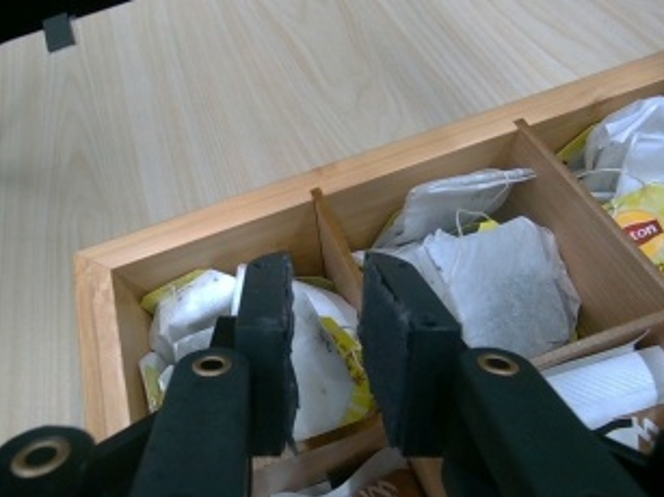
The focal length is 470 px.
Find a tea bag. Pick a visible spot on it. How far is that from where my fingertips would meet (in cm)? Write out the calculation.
Where the fingertips would meet: pixel (321, 286), depth ≈ 11.2 cm
Tea bag: pixel (472, 193), depth ≈ 14.5 cm
Forward = object depth - fingertip depth = 14.5 - 11.2 = 3.3 cm
Right of the fingertips ≈ 4.9 cm
Down from the fingertips ≈ -2.7 cm
Total distance = √(forward² + right² + down²) = √(3.3² + 4.9² + (-2.7)²) = 6.5 cm
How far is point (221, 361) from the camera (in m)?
0.069
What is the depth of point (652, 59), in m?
0.155
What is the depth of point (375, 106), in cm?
26.8
